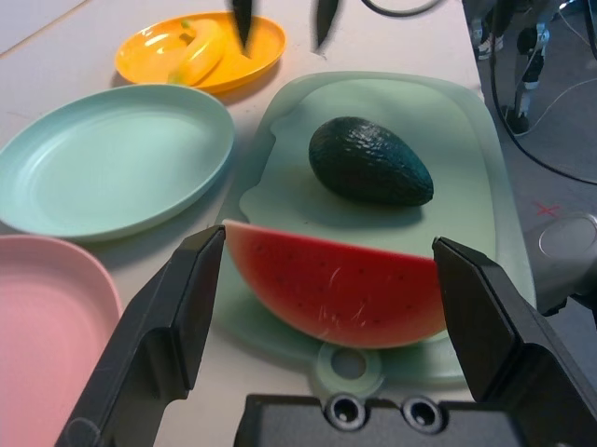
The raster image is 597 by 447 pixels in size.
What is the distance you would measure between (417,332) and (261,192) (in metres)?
0.168

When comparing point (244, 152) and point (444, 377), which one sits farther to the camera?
point (244, 152)

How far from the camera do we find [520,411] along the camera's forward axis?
0.082 meters

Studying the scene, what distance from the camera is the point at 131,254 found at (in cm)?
26.8

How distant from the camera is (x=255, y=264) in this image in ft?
0.616

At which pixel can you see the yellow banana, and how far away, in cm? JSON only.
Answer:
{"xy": [193, 48], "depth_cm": 42.3}

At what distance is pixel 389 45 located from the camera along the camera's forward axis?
1.480 ft

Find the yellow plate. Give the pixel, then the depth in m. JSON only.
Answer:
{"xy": [256, 58], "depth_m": 0.440}

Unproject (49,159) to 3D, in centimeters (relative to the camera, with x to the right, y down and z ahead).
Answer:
(-22.5, -6.0, 33.4)

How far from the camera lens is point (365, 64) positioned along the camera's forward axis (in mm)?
424

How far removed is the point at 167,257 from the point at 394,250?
0.160 metres

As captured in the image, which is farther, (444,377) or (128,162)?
(128,162)

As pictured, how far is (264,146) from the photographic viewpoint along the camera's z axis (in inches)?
13.21

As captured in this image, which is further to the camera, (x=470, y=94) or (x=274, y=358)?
(x=470, y=94)

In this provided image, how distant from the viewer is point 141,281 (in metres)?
0.253

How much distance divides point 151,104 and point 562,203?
1412 mm

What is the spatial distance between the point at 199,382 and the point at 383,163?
0.583 feet

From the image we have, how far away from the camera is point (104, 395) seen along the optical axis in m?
0.064

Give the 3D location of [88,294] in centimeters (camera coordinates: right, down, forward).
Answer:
(-13.3, 4.4, 23.4)
